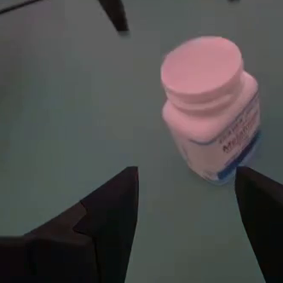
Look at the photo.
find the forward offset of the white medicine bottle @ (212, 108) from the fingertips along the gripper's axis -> Around 2.9 cm.
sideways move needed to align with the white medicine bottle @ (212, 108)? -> 1.3 cm right.
